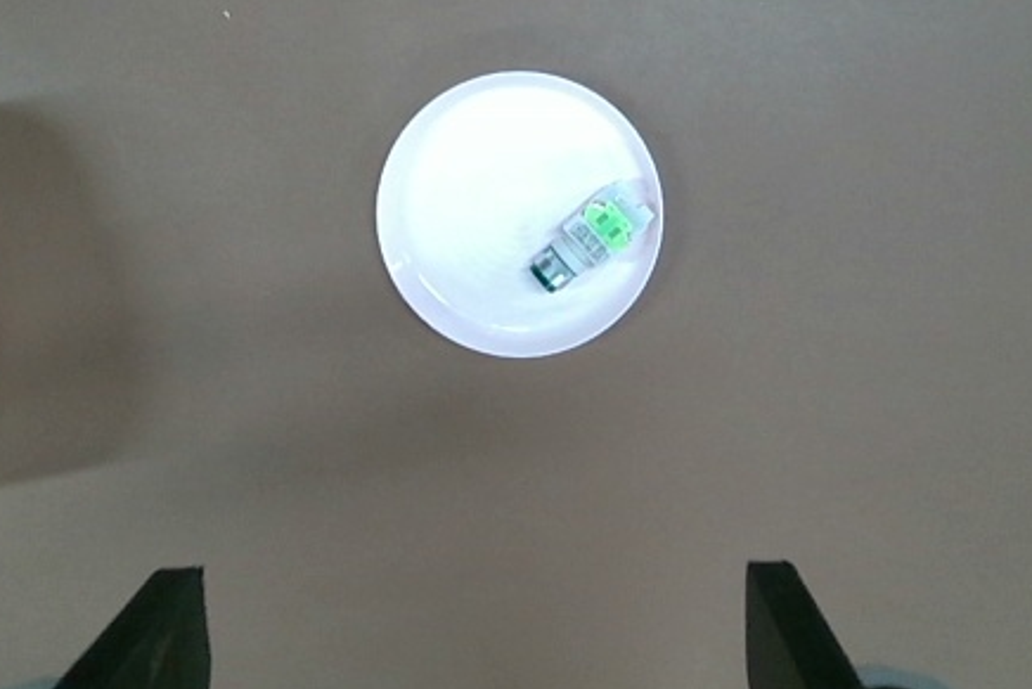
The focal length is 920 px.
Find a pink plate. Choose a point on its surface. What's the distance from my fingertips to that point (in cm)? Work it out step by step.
Where the fingertips would meet: pixel (478, 581), depth ≈ 16.4 cm
Pink plate: pixel (472, 233), depth ≈ 60.1 cm
Forward = object depth - fingertip depth = 60.1 - 16.4 = 43.7 cm
Right of the fingertips ≈ -3.2 cm
Down from the fingertips ≈ -6.9 cm
Straight-line distance = √(forward² + right² + down²) = √(43.7² + (-3.2)² + (-6.9)²) = 44.4 cm
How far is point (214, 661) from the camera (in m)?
0.657
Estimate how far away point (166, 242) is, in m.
0.616
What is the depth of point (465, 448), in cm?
62.9
